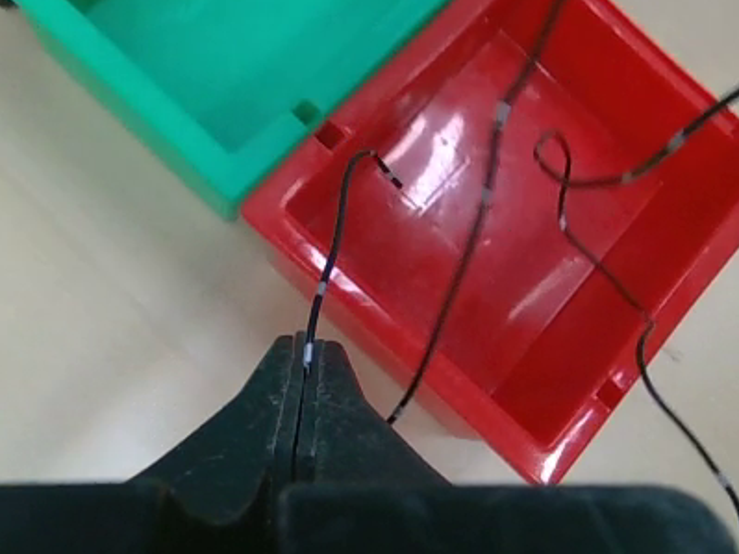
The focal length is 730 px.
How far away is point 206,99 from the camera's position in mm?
278

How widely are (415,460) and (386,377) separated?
0.193 m

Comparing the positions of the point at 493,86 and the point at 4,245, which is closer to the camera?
the point at 4,245

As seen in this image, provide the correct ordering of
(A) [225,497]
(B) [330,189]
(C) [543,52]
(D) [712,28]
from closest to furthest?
(A) [225,497] < (B) [330,189] < (C) [543,52] < (D) [712,28]

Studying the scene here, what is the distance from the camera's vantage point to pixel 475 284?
0.951ft

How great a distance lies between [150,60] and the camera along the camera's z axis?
277 millimetres

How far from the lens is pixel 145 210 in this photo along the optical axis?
0.270 metres

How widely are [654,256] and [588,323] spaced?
0.105ft

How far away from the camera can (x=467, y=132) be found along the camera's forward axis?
29.9cm

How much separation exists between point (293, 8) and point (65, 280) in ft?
0.461

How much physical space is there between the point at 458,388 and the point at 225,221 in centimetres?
11.9

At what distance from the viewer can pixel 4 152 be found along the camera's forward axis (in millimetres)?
263

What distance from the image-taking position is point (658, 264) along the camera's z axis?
246 millimetres

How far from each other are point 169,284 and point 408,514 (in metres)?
0.246

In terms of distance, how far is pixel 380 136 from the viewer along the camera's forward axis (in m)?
0.257

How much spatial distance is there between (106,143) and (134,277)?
53 millimetres

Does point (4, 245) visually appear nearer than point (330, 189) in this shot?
No

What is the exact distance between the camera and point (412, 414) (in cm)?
27.7

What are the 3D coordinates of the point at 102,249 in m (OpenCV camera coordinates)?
(-0.099, -0.010, 0.264)

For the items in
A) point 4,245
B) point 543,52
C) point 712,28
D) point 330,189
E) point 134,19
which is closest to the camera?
point 330,189

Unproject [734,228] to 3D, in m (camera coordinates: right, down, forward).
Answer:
(0.112, -0.015, 0.227)

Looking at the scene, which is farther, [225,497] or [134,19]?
[134,19]

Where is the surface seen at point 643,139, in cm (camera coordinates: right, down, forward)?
(11.1, -5.6, 29.9)
